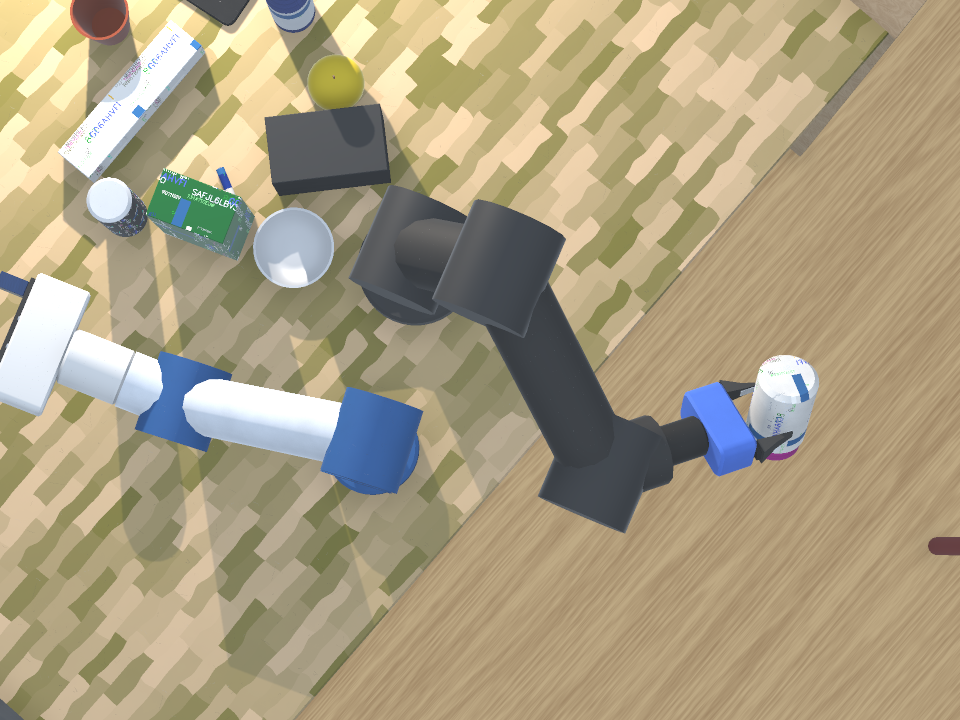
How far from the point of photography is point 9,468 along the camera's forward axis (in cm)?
279.7

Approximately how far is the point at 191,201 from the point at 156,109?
0.718ft

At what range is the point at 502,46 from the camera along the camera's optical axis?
111.65 inches

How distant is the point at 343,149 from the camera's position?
272.7 centimetres

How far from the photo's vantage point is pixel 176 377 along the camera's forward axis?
258.7 cm

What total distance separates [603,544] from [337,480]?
3.101 feet

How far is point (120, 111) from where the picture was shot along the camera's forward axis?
2.791 m

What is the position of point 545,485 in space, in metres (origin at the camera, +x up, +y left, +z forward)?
(-0.140, -0.073, 2.581)

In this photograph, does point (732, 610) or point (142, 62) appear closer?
point (142, 62)

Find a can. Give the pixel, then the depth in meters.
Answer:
(117,207), 2.686 meters

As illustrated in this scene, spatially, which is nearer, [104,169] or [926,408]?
[104,169]

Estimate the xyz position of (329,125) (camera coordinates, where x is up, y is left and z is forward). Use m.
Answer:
(0.277, 0.178, 2.729)

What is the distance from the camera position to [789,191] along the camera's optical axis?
145.53 inches

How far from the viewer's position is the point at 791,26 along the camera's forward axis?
9.307ft

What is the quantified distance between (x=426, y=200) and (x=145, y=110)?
0.418m

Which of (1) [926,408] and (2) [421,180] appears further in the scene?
(1) [926,408]

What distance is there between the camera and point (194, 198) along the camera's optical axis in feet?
8.728

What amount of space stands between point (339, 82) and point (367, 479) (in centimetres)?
56.9
